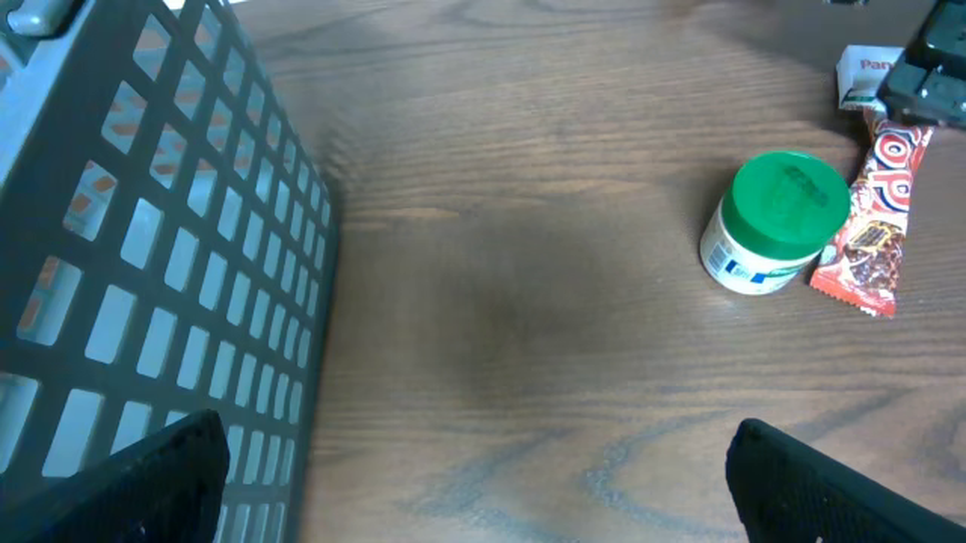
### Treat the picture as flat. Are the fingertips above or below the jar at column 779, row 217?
Below

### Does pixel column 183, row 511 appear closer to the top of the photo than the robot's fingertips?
No

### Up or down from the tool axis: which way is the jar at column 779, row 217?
Down

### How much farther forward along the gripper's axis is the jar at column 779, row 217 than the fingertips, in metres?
0.201 metres

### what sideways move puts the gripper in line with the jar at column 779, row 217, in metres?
Right by 0.172 metres

